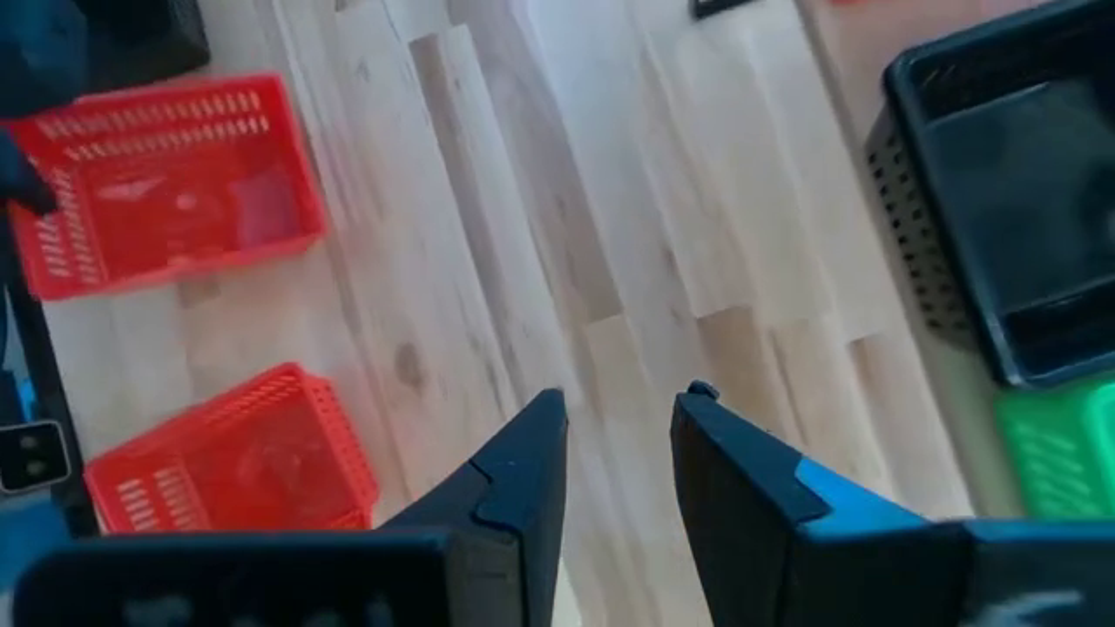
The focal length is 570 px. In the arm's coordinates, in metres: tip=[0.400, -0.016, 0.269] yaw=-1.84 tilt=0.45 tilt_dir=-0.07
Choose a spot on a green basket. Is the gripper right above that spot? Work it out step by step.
Green basket: at (1058, 420)
Where the gripper would land: (620, 374)
Gap right in the image ≈ 0.139 m
Gap up in the image ≈ -0.009 m
Image right, in the arm's axes = (cos(yaw), sin(yaw)) = (cos(-1.84), sin(-1.84)) = (-0.266, -0.964)
Image up, in the arm's axes = (-sin(yaw), cos(yaw)) = (0.964, -0.266)
Move = gap right * image right + gap up * image up = 0.139 * (-0.266, -0.964) + (-0.009) * (0.964, -0.266) = (-0.046, -0.132) m
Goal = tip + move = (0.400, -0.016) + (-0.046, -0.132) = (0.354, -0.148) m
Distance to move = sqrt((-0.046)^2 + (-0.132)^2) = 0.140 m
Lined up (within 0.02 m)? 0.140 >= 0.02, so no
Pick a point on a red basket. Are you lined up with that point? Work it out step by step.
Red basket: at (250, 467)
Where the gripper would land: (620, 374)
Gap right in the image ≈ -0.260 m
Gap up in the image ≈ -0.066 m
Image right, in the arm's axes = (cos(yaw), sin(yaw)) = (cos(-1.84), sin(-1.84)) = (-0.266, -0.964)
Image up, in the arm's axes = (-sin(yaw), cos(yaw)) = (0.964, -0.266)
Move = gap right * image right + gap up * image up = -0.260 * (-0.266, -0.964) + (-0.066) * (0.964, -0.266) = (0.006, 0.268) m
Goal = tip + move = (0.400, -0.016) + (0.006, 0.268) = (0.406, 0.252) m
Distance to move = sqrt(0.006^2 + 0.268^2) = 0.268 m
Lined up (within 0.02 m)? 0.268 >= 0.02, so no
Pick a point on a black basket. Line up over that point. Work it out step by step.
Black basket: at (993, 166)
Where the gripper would land: (620, 374)
Gap right in the image ≈ 0.153 m
Gap up in the image ≈ 0.090 m
Image right, in the arm's axes = (cos(yaw), sin(yaw)) = (cos(-1.84), sin(-1.84)) = (-0.266, -0.964)
Image up, in the arm's axes = (-sin(yaw), cos(yaw)) = (0.964, -0.266)
Move = gap right * image right + gap up * image up = 0.153 * (-0.266, -0.964) + 0.090 * (0.964, -0.266) = (0.046, -0.171) m
Goal = tip + move = (0.400, -0.016) + (0.046, -0.171) = (0.446, -0.187) m
Distance to move = sqrt(0.046^2 + (-0.171)^2) = 0.177 m
Lined up before moving (within 0.02 m)? 0.177 >= 0.02, so no
